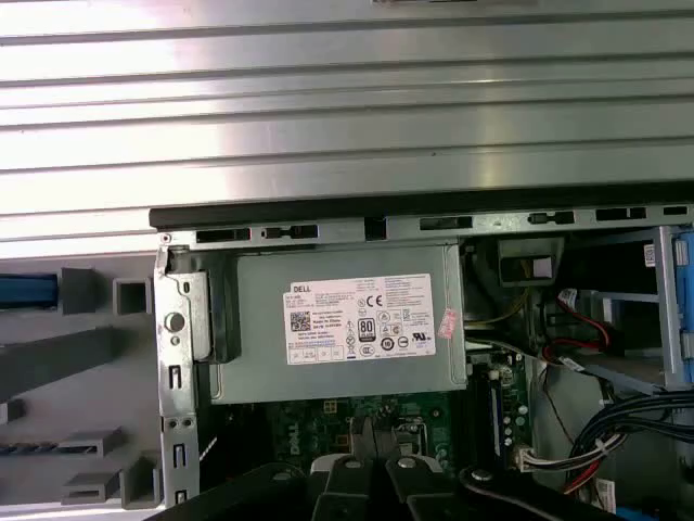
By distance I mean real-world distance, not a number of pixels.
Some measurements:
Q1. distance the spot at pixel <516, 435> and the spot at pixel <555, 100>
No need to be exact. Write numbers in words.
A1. thirty centimetres

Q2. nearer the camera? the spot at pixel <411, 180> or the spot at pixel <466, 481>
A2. the spot at pixel <466, 481>

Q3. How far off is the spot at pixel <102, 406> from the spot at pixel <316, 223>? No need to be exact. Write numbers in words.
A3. twenty-nine centimetres

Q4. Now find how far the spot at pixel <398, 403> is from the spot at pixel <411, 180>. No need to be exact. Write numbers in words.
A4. nineteen centimetres

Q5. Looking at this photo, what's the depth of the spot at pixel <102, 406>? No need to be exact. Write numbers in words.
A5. thirty-seven centimetres

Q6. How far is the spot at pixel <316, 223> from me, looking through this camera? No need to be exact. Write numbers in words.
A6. twenty-one centimetres

